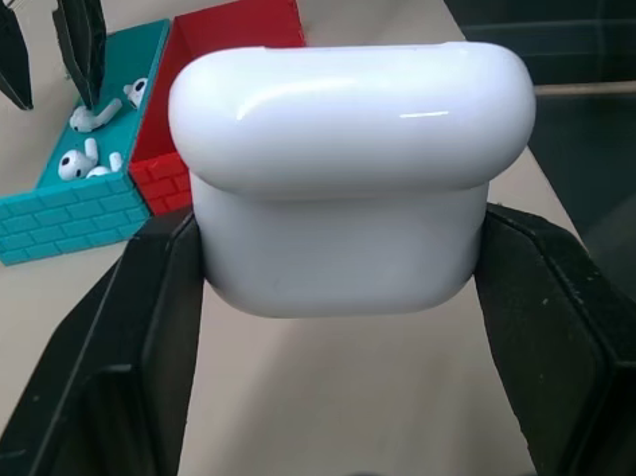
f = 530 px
* **the white case at [351, 184] breadth:** 47 millimeters.
* **the white case at [351, 184] camera depth:** 73 millimeters.
